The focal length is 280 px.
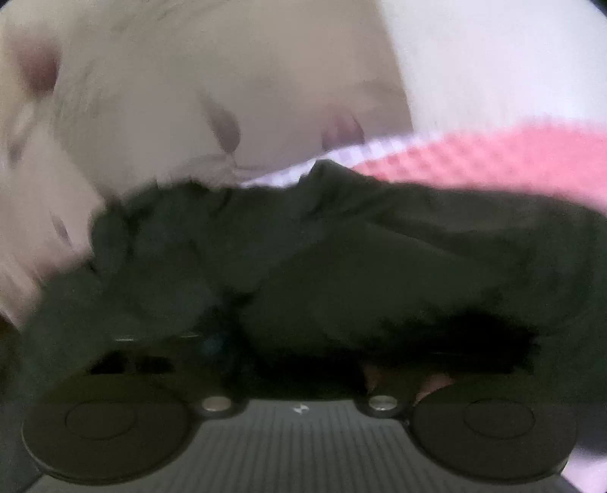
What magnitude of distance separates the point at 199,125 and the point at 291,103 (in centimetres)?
11.1

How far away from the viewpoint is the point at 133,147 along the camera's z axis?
29.8cm

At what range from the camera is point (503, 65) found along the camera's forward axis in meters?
0.211

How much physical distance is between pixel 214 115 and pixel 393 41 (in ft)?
0.678

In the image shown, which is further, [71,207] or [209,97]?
[71,207]

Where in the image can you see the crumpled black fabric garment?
(342, 266)

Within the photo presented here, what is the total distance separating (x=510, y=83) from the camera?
223 mm

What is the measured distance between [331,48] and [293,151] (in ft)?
0.404

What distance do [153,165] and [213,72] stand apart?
0.152 meters

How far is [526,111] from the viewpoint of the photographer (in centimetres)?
23.9

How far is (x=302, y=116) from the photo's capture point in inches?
10.69

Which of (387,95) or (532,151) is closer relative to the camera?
(532,151)

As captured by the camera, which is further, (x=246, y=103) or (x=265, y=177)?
(x=265, y=177)

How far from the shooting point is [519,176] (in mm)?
156

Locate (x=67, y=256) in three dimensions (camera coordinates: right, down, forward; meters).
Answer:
(-0.540, -0.009, 0.479)

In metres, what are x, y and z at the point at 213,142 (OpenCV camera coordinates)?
(-0.108, -0.138, 0.299)

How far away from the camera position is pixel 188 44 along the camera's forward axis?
0.207 meters

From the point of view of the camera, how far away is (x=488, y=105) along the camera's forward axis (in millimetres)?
249
